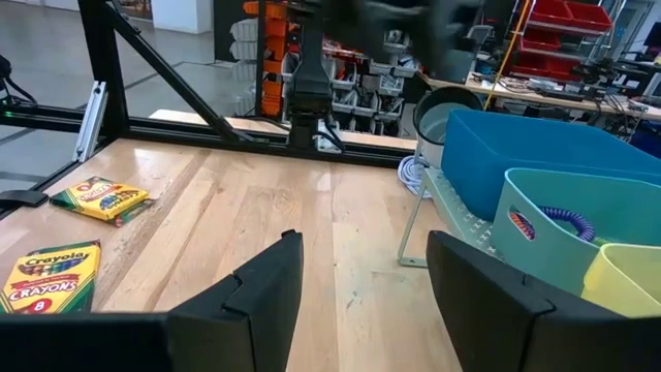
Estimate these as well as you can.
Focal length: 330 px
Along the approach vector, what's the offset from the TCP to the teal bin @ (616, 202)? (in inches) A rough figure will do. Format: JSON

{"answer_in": 7}

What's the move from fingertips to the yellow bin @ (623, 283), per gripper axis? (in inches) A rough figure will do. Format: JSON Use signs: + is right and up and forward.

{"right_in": 5, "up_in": -2, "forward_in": 1}

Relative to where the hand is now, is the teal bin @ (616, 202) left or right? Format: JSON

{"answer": "right"}

